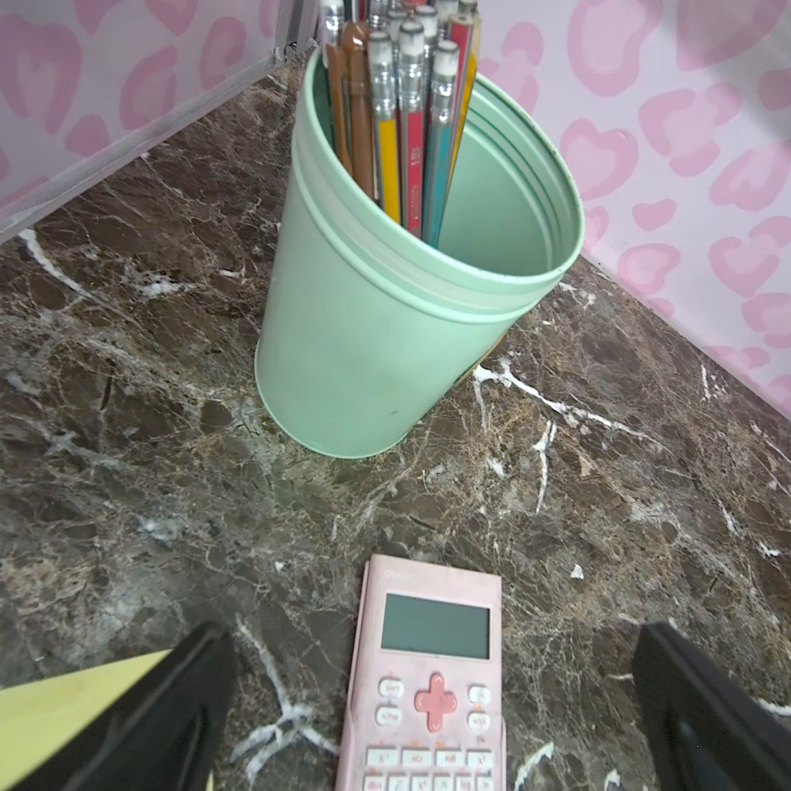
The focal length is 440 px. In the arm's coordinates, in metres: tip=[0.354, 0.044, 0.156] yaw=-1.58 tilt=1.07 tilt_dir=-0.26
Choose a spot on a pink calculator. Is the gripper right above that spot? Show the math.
Pink calculator: at (424, 729)
Spot straight below the gripper: (305, 665)
Error right in the picture ≈ 0.054 m
Error up in the picture ≈ -0.024 m
Picture right, in the arm's axes = (cos(yaw), sin(yaw)) = (cos(-1.58), sin(-1.58)) = (-0.009, -1.000)
Picture up, in the arm's axes = (-sin(yaw), cos(yaw)) = (1.000, -0.009)
Move = error right × picture right + error up × picture up = 0.054 × (-0.009, -1.000) + (-0.024) × (1.000, -0.009) = (-0.024, -0.054) m
New position = tip + move = (0.354, 0.044) + (-0.024, -0.054) = (0.330, -0.010) m
Length of the move = √((-0.024)² + (-0.054)²) = 0.059 m
Lined up (within 0.02 m)? 0.059 ≥ 0.02, so no
